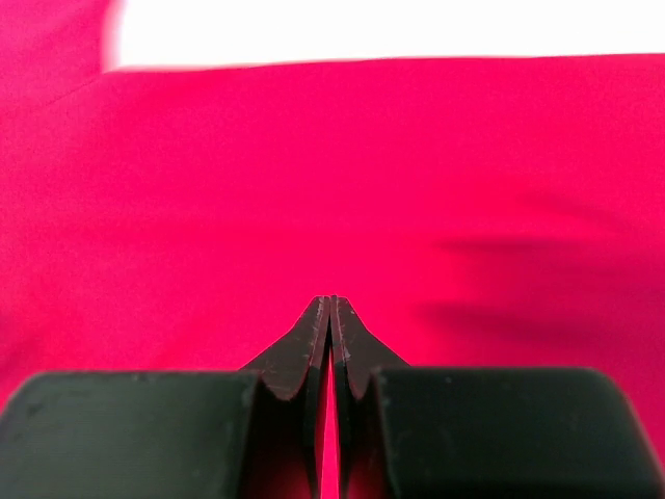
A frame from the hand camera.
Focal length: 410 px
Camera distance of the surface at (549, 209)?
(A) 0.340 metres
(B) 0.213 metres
(B) 0.213 metres

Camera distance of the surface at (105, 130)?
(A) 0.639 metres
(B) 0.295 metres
(B) 0.295 metres

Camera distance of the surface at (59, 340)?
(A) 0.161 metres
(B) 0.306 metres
(B) 0.306 metres

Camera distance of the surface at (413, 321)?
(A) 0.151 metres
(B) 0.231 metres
(B) 0.231 metres

